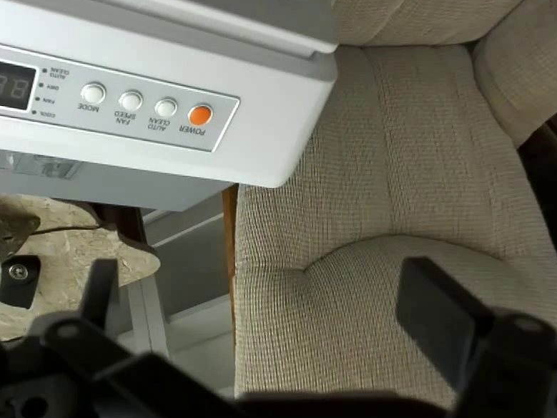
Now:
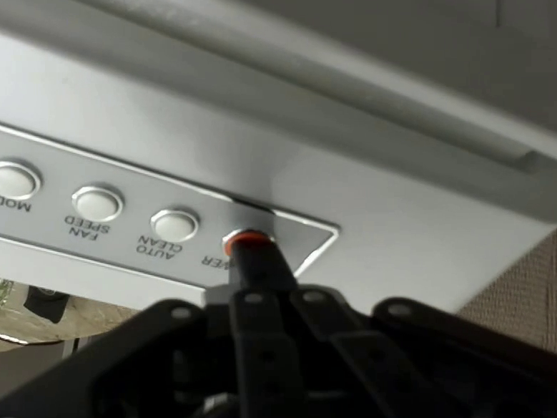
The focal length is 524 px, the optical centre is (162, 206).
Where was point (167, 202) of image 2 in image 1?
[162, 95]
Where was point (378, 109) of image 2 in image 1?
[245, 38]
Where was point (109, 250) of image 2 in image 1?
[134, 130]
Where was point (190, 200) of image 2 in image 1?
[172, 92]
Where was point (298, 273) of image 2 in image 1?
[224, 128]
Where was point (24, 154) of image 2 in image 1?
[99, 78]
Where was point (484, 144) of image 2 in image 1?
[292, 49]
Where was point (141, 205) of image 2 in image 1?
[151, 99]
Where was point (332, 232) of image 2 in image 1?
[236, 101]
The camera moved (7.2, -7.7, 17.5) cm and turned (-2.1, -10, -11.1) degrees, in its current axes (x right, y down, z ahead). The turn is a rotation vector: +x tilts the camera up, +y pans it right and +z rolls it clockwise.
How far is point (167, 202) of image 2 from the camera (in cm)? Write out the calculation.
Match in image 1: (162, 95)
Lens distortion: small
With the camera's turn undone = (162, 95) rotated by (2.1, 10, 11.1) degrees = (278, 84)
Parallax in y = 84 − 202 = -118 px
Pixels from centre = 84 − 206 = -122 px
Depth = (focal length × move down − pixels from centre × move ahead) ÷ parallax = (524 × (-7.7) − (-122) × 17.5) ÷ (-118) = (-4034.8 − (-2135)) ÷ (-118) = -1899.8 ÷ (-118) = 16.1 cm
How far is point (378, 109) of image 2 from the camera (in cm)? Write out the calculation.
Match in image 1: (245, 38)
Lens distortion: small
With the camera's turn undone = (245, 38) rotated by (2.1, 10, 11.1) degrees = (379, 37)
Parallax in y = 37 − 109 = -72 px
Pixels from centre = 37 − 206 = -169 px
Depth = (focal length × move down − pixels from centre × move ahead) ÷ parallax = (524 × (-7.7) − (-169) × 17.5) ÷ (-72) = (-4034.8 − (-2957.5)) ÷ (-72) = -1077.3 ÷ (-72) = 15.0 cm
